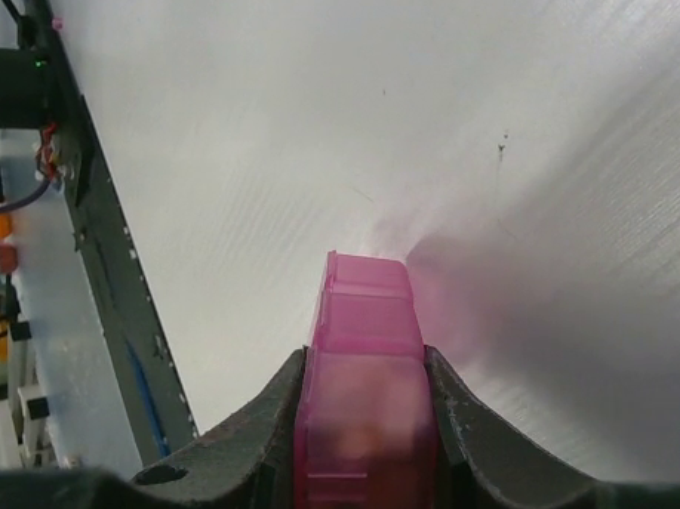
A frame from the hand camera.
> 5 in: is point column 371, row 19 farther than that from the camera?
yes
> Identify the one closer to the camera: point column 33, row 409 or point column 279, row 9.
point column 279, row 9
> From where the camera sits, does point column 360, row 222 lie nearer than point column 33, row 164?
yes
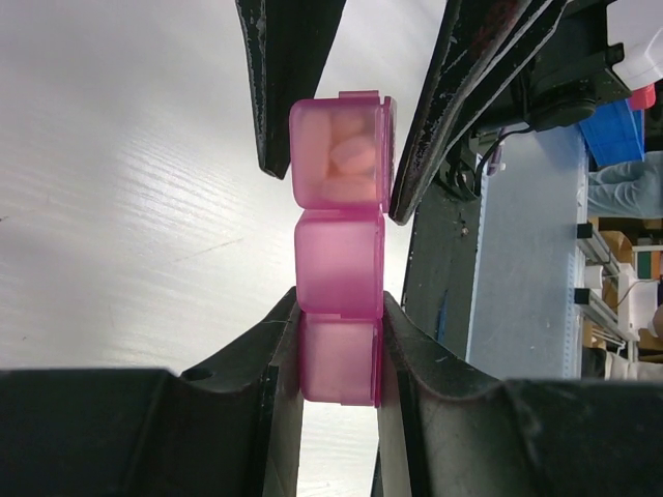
> 10 in: is point column 376, row 301 farther than that from the camera?
no
> Identify the one closer to the camera: point column 324, row 341 or point column 8, row 299.
point column 324, row 341
> From where the camera sits, does point column 521, row 203 lie nearer than point column 271, row 454?
no
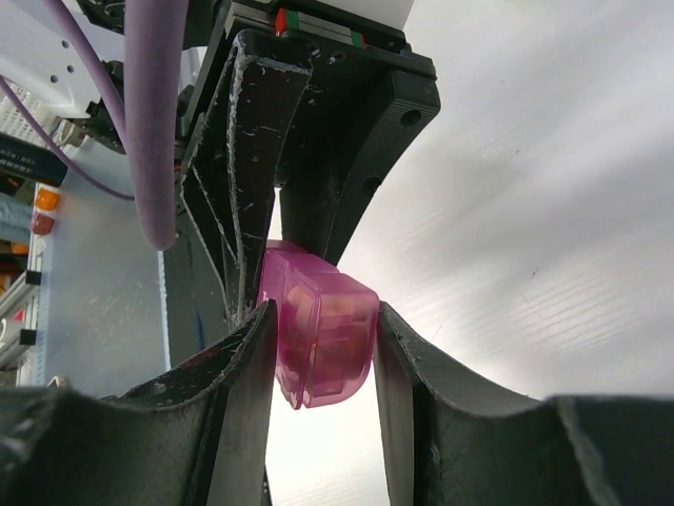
> 10 in: is point column 394, row 326 farther than that from the camera?
no
> Identify the one closer to the camera: point column 285, row 62 or point column 549, row 64.
point column 285, row 62
> From where the camera sits, does point column 531, row 238 lie nearer than point column 192, row 484?
no
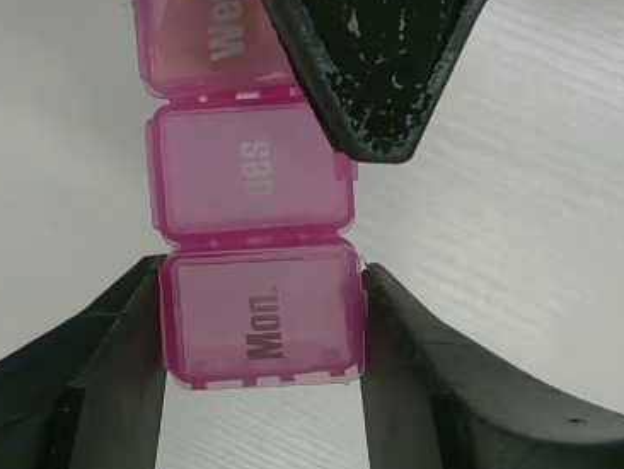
> 8 in: is point column 176, row 282 farther than that from the camera?
no
> Identify the one closer to the camera: point column 319, row 108 or point column 304, row 353.
point column 319, row 108
> From where the camera sits, does point column 161, row 241 lie nearer than point column 548, row 427?
no
